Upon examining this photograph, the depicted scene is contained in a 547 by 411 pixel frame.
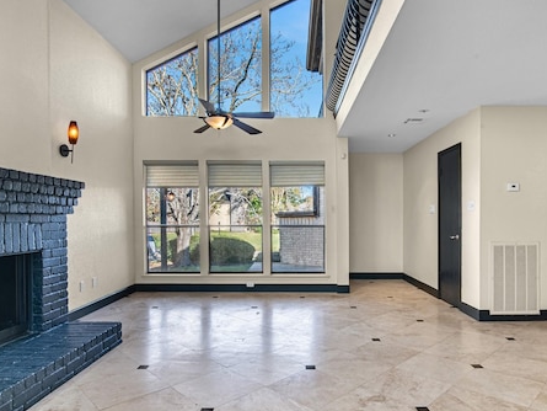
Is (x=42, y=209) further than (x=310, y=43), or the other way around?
(x=310, y=43)

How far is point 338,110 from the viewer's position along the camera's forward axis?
6007 mm

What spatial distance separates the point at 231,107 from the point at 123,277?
3.47 metres

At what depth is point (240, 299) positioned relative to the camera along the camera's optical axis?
6208 millimetres

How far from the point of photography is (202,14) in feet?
21.2

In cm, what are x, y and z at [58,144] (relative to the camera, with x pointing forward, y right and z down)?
(477, -256, -72)

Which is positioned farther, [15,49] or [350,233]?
[350,233]

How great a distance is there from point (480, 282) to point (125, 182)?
5.66 m

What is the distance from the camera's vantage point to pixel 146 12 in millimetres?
5882

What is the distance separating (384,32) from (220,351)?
10.5ft

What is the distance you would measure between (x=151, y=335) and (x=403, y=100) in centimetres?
396

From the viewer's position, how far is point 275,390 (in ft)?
9.32

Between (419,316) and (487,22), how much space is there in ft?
11.7

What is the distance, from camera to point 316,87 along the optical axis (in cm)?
686

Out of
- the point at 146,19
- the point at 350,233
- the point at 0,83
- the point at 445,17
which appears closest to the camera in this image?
the point at 445,17

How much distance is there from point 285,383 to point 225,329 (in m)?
1.69

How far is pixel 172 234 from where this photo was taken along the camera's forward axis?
7.02 m

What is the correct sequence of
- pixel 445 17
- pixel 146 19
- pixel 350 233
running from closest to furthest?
pixel 445 17 → pixel 146 19 → pixel 350 233

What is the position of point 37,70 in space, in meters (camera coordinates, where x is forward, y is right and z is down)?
(3.79, -2.21, -1.26)

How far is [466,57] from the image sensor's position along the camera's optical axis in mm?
3218

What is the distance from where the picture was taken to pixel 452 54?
3161 millimetres

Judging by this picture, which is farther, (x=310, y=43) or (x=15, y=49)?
(x=310, y=43)

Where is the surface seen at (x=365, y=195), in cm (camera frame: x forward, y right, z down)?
(781, 194, -21)
